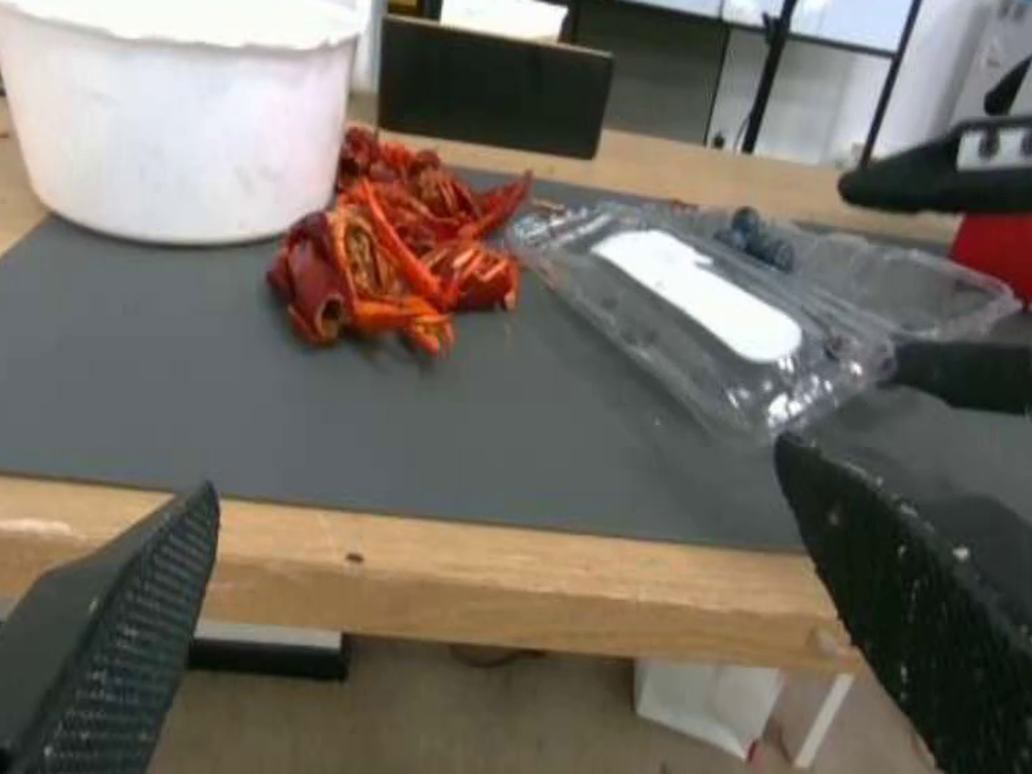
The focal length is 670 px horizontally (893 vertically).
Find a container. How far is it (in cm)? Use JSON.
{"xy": [741, 318], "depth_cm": 32.3}
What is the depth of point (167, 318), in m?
0.319
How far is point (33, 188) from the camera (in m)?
0.388
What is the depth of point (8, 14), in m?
0.324
